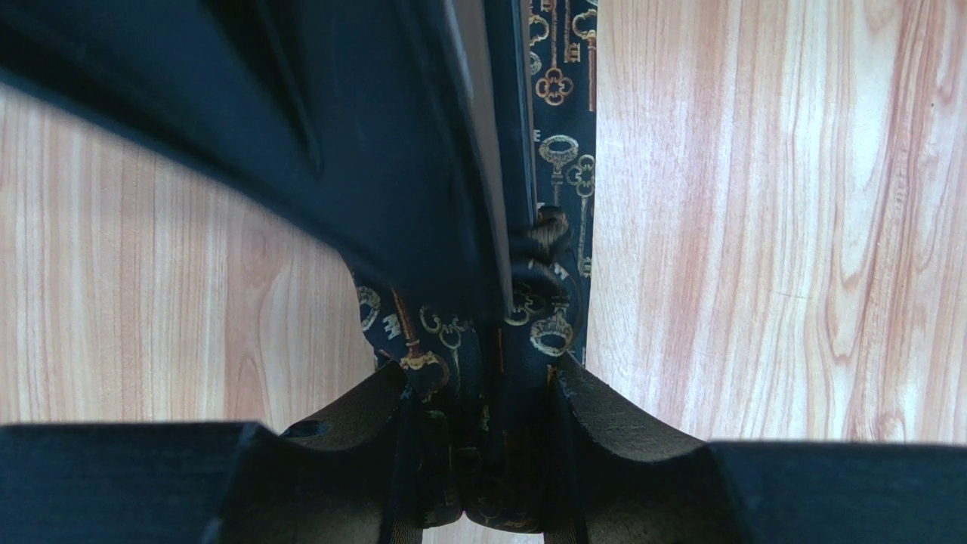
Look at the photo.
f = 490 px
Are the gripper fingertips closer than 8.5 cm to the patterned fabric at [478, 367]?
yes
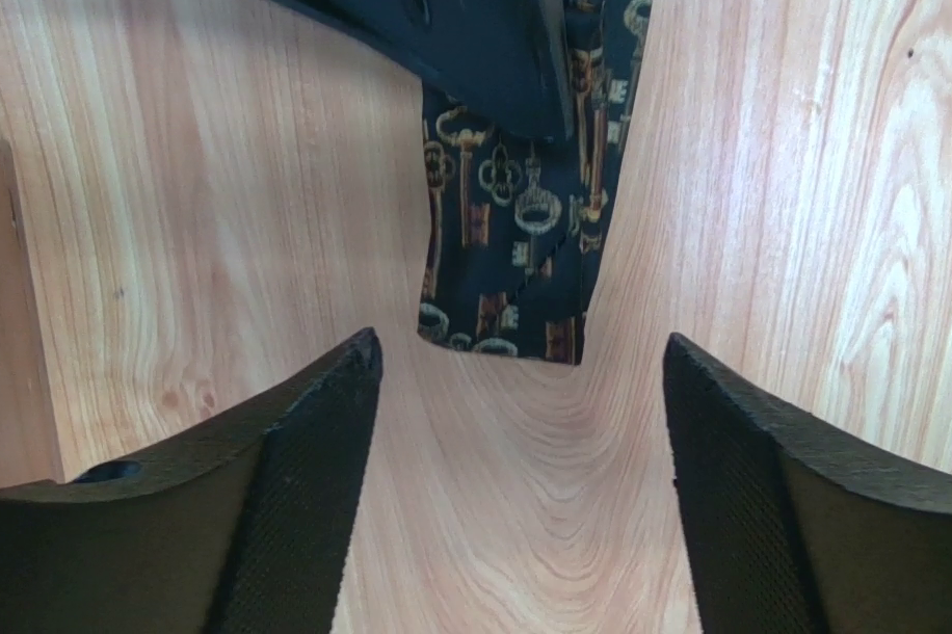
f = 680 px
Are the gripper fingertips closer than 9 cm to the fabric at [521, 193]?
yes
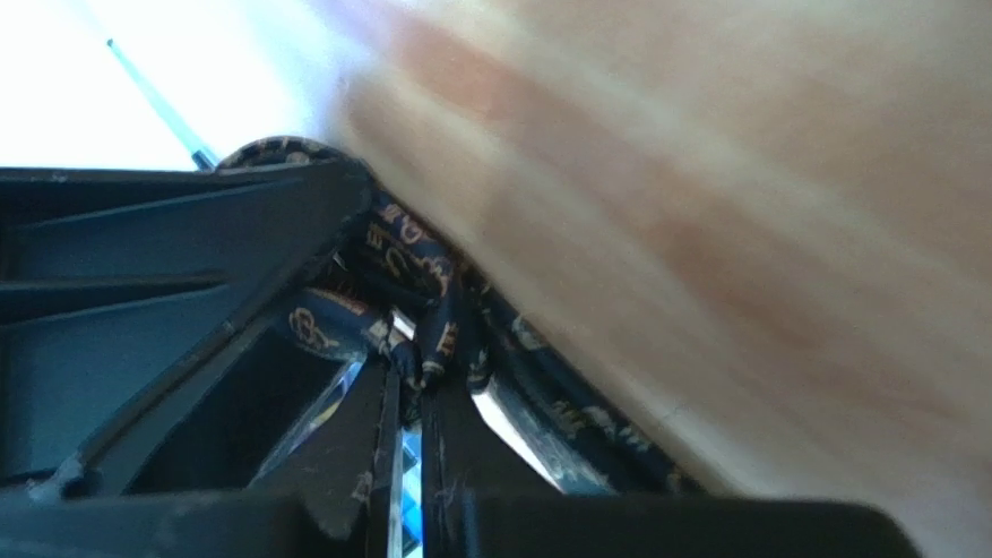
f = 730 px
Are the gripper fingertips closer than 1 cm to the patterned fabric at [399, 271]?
no
